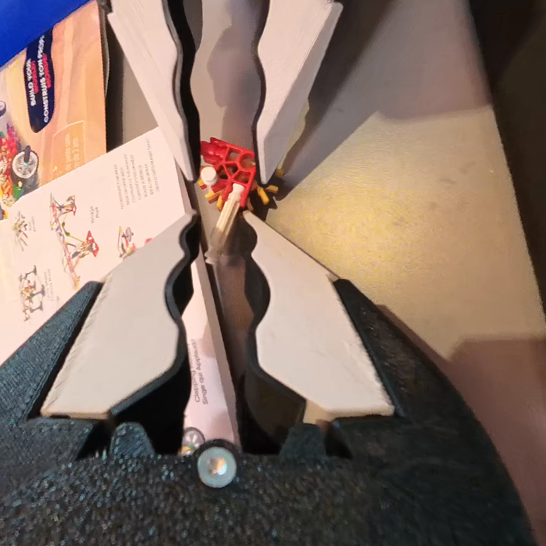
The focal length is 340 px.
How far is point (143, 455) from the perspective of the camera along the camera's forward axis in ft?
0.180

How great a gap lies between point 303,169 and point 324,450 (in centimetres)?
11.7

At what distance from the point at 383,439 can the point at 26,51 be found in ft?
1.004

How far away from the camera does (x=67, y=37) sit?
0.612 feet

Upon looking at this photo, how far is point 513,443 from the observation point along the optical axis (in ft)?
0.404

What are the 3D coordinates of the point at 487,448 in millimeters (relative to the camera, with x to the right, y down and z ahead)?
(35, 29, 65)

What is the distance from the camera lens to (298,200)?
0.150 m

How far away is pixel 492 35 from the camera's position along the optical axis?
0.121 metres

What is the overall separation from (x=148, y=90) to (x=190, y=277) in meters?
0.071

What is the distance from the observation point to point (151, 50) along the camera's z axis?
10.4 cm

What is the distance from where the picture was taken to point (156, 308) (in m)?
0.083

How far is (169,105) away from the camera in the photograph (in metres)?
0.114

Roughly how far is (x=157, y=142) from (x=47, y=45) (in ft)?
0.422

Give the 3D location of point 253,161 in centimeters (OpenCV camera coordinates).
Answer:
(-1.0, -4.9, 14.2)

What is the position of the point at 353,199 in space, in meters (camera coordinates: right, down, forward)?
(0.031, -0.031, 0.142)

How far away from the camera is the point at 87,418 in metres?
0.060
